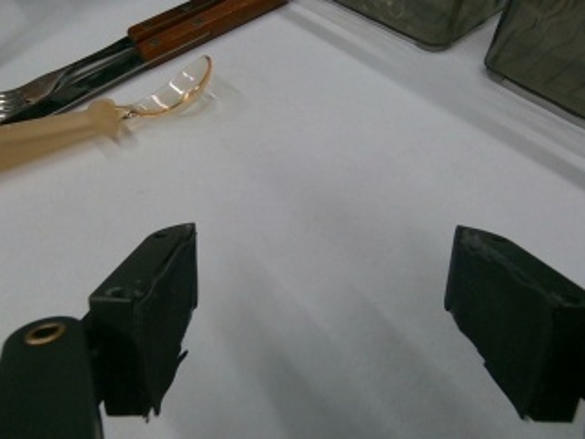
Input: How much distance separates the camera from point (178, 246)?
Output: Around 7.9 centimetres.
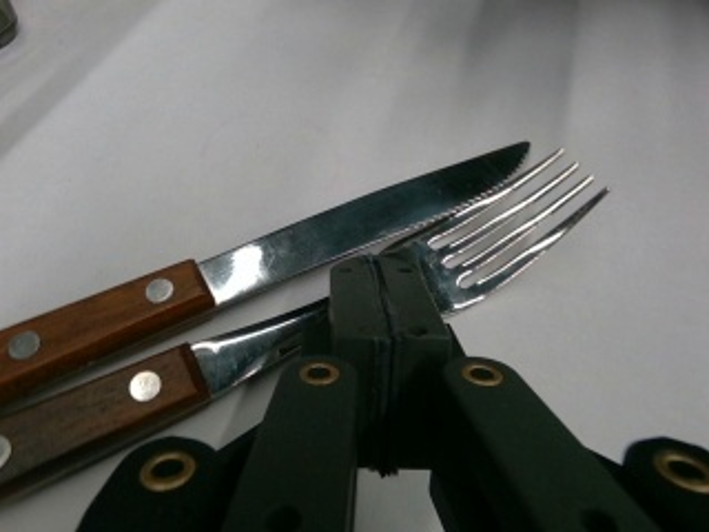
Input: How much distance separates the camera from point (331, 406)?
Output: Around 6.2 centimetres.
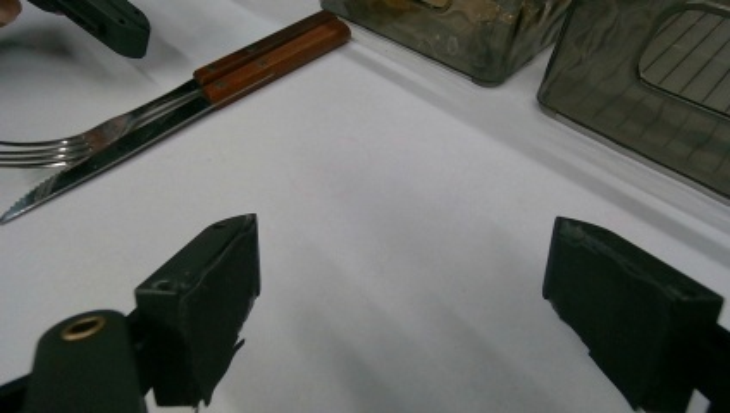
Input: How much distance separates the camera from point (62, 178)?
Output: Around 17.6 centimetres.
